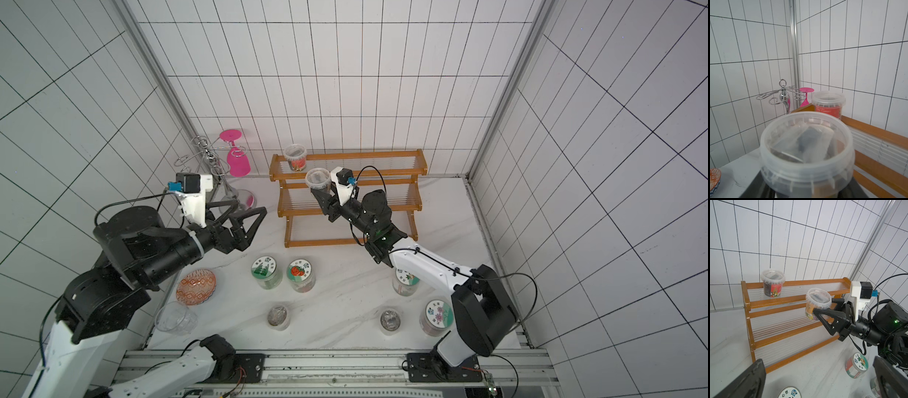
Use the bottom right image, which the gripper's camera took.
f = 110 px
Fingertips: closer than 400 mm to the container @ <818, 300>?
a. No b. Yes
b
